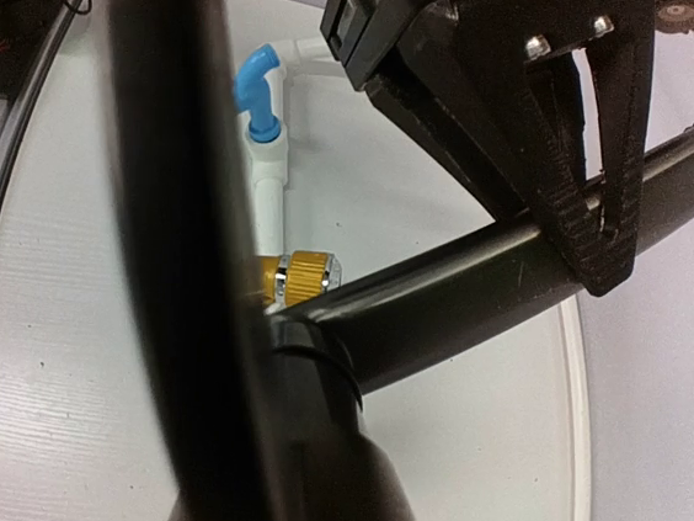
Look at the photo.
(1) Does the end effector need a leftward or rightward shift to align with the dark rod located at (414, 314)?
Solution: right
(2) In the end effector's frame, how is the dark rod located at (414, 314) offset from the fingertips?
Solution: right: 1.0 inches, then up: 1.2 inches, then forward: 0.6 inches
